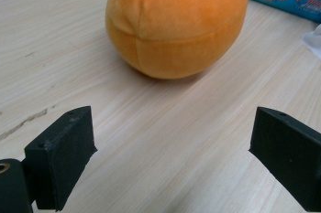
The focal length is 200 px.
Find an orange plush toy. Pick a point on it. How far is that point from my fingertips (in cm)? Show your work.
Where the fingertips would meet: at (171, 116), depth ≈ 11.4 cm
Orange plush toy: at (176, 35), depth ≈ 14.3 cm
Forward = object depth - fingertip depth = 14.3 - 11.4 = 2.9 cm
Right of the fingertips ≈ 0.6 cm
Down from the fingertips ≈ -5.7 cm
Total distance = √(forward² + right² + down²) = √(2.9² + 0.6² + (-5.7)²) = 6.4 cm
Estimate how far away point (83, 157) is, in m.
0.084
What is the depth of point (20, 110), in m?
0.177
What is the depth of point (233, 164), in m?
0.162
